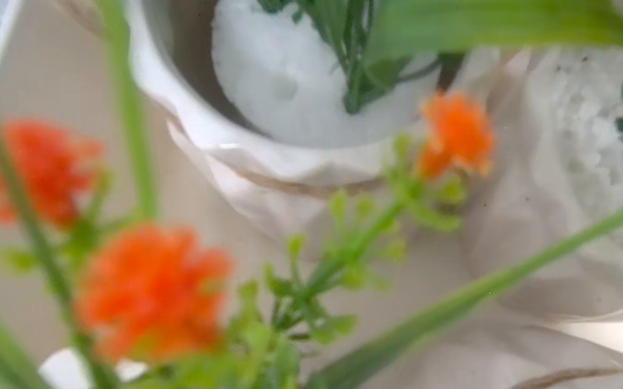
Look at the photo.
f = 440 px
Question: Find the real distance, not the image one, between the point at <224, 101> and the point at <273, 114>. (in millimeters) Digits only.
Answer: 14

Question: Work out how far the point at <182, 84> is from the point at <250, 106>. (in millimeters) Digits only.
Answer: 16

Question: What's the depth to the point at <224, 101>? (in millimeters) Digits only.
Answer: 124

